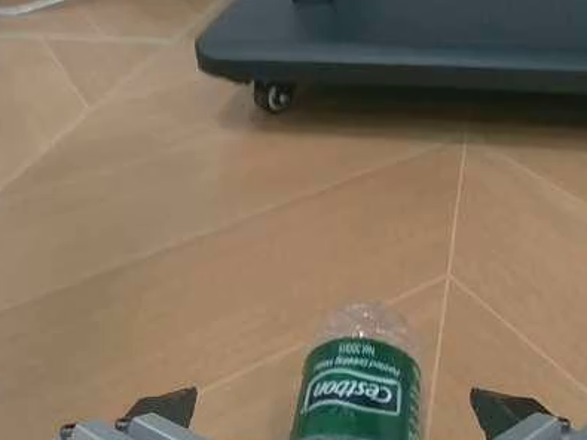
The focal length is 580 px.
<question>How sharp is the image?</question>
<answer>Slightly soft and blurry</answer>
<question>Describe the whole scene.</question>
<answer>The view looks down at a tan, wood-look floor with pale lines running across it at angles. A clear bottle with a green Cestbon label appears upside down at the bottom, between two gripper fingers with dark tips. At the top, a dark flat base with a small caster wheel stands on the floor.</answer>
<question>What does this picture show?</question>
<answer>A bottle with a green label sits between the two dark tips of a gripper, above a tan floor with a dark wheeled base further back.</answer>
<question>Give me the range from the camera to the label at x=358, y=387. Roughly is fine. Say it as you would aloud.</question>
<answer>Twenty-two centimetres</answer>
